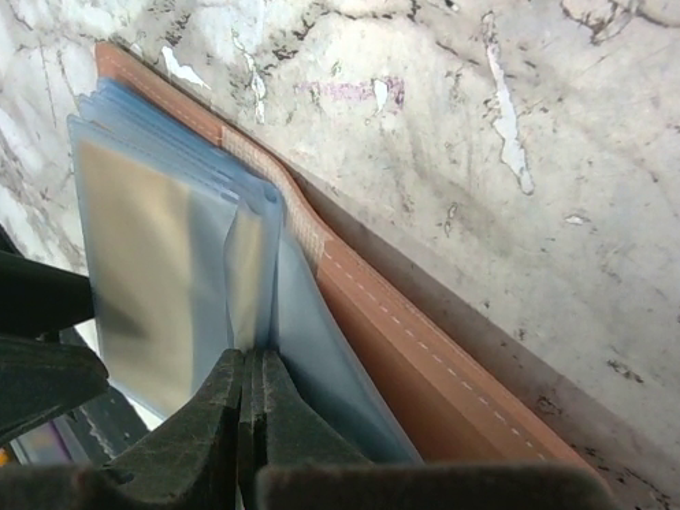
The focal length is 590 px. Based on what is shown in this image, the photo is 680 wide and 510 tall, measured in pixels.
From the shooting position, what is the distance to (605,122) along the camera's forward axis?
7.4 cm

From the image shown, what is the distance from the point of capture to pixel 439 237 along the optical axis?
98mm

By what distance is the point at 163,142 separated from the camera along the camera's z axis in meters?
0.132

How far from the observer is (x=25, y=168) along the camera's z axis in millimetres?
272

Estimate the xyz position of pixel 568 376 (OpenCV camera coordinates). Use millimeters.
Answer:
(33, 18, 88)

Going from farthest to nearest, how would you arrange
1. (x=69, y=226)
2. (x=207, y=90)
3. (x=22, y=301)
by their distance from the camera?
(x=69, y=226)
(x=22, y=301)
(x=207, y=90)

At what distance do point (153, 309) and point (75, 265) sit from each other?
129 mm

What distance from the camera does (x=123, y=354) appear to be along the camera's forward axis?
0.173 meters

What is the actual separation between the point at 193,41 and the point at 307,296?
2.46 inches

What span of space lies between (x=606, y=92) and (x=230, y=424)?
6.9 centimetres

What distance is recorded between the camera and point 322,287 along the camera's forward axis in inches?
4.65

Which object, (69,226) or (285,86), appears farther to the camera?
(69,226)

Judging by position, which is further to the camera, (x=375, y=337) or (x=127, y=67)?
(x=127, y=67)

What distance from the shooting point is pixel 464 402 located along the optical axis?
0.098 m

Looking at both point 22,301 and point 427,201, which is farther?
point 22,301

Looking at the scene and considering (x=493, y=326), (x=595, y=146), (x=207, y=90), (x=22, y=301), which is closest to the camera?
(x=595, y=146)

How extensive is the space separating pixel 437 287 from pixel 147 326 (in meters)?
0.093

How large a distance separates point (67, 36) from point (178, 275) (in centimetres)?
9.5

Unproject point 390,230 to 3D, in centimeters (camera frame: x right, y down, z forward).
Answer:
(0.9, -0.4, 10.5)

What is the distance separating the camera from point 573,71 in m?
0.074

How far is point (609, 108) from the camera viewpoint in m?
0.073

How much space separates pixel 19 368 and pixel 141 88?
0.077 meters

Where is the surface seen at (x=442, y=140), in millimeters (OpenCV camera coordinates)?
(15, -17, 91)
